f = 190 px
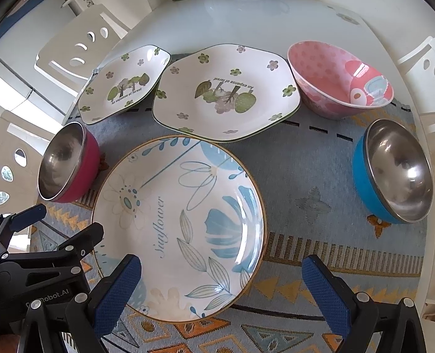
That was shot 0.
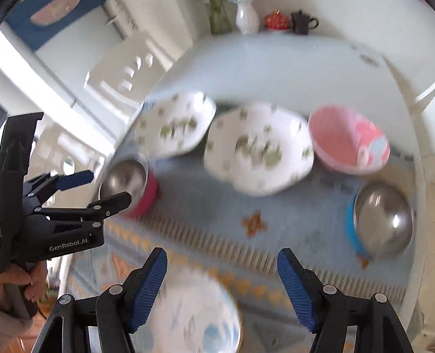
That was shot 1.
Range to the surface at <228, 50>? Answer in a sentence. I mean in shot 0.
Measured from the camera, the surface at <228, 50> is 0.249 metres away.
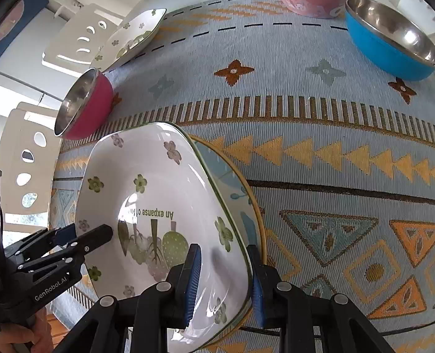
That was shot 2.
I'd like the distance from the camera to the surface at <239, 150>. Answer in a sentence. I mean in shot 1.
The photo places the surface at <239, 150> at a depth of 0.320 metres.
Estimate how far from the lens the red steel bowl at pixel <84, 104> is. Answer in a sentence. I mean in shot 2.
The depth at the red steel bowl at pixel <84, 104> is 0.244 metres.
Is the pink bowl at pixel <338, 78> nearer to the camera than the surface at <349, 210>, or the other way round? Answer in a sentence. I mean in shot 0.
Looking at the surface at <349, 210> and the pink bowl at pixel <338, 78>, what sits nearer the lens is the surface at <349, 210>.
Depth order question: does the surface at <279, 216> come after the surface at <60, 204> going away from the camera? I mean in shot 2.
nope
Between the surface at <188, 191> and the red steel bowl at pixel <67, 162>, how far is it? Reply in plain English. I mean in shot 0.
Straight-line distance, the red steel bowl at pixel <67, 162> to the surface at <188, 191>: 0.202 metres.
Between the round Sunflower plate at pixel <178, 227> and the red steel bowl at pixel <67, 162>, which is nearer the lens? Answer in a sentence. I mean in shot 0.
Depth-wise, of the red steel bowl at pixel <67, 162> and the round Sunflower plate at pixel <178, 227>, the nearer is the round Sunflower plate.
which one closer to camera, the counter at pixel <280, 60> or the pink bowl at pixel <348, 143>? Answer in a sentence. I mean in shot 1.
Looking at the counter at pixel <280, 60> and the pink bowl at pixel <348, 143>, the camera sits closer to the pink bowl.
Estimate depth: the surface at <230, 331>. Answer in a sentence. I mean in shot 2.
The distance between the lens and the surface at <230, 331> is 0.125 metres.
